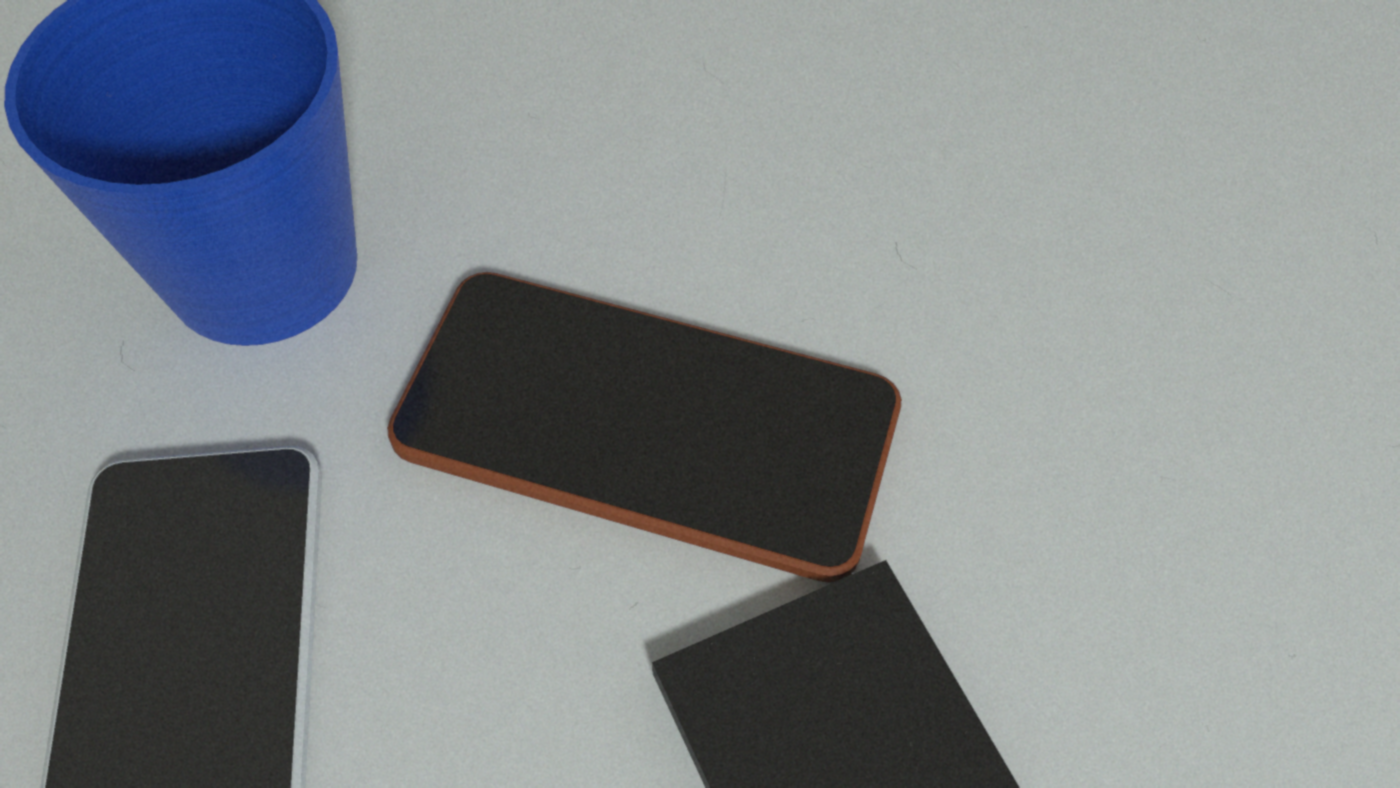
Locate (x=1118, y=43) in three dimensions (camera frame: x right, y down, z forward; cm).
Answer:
(16.2, -13.5, 50.7)

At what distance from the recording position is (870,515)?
0.391 metres

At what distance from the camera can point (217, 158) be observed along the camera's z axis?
0.441m

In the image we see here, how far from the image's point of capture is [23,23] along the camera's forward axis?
50.5 centimetres

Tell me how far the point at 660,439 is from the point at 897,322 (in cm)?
9.3

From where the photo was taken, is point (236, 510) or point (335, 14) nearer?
point (236, 510)

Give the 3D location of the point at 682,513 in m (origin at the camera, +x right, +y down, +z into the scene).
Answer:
(-0.005, 0.035, 0.389)

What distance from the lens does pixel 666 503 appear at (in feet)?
1.283

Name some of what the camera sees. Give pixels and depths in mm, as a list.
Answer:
- phone (651, 424): 405 mm

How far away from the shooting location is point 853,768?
13.73 inches

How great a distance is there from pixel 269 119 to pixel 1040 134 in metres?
0.271

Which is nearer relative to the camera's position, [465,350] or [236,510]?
[236,510]

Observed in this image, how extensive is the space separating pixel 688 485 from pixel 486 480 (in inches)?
2.42

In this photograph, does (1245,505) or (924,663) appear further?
(1245,505)

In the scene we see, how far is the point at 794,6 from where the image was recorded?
1.692 ft

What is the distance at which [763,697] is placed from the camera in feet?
1.177

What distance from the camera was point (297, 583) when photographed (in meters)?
0.376

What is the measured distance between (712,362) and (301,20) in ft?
0.528
